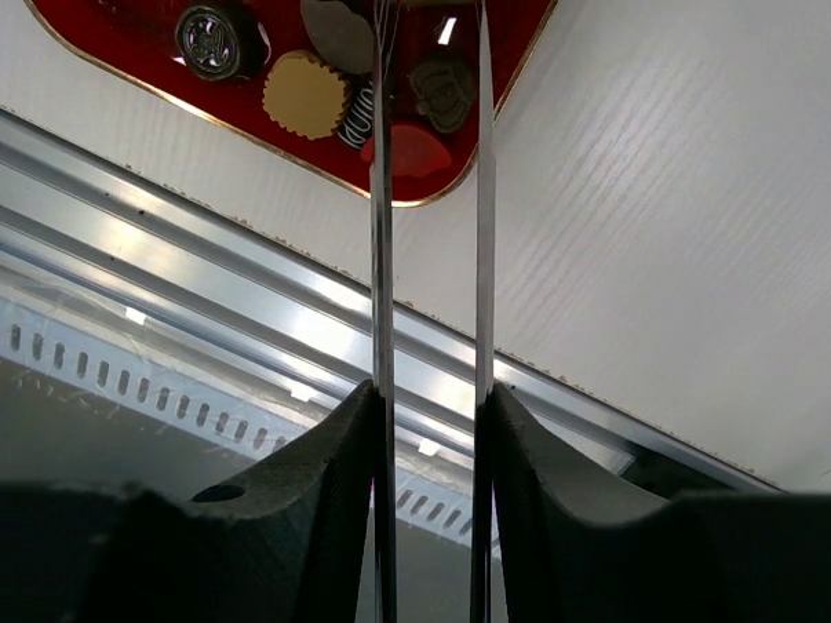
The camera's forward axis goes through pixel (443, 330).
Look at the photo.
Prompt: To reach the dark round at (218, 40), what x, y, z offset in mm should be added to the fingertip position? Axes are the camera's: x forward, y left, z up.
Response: (35, 75, 118)

